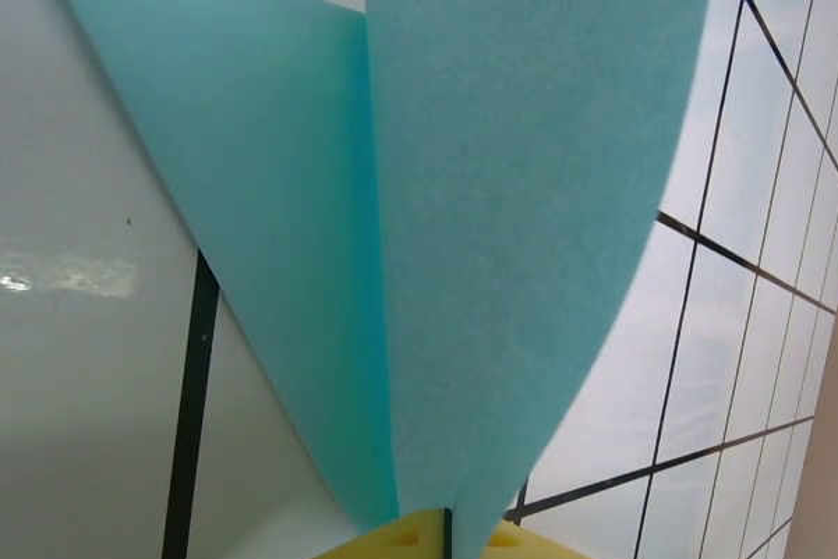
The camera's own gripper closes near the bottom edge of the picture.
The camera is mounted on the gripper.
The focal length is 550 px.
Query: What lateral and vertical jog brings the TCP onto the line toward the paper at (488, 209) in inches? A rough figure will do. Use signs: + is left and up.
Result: (+0, +2)
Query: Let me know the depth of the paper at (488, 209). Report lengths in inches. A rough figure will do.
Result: 3
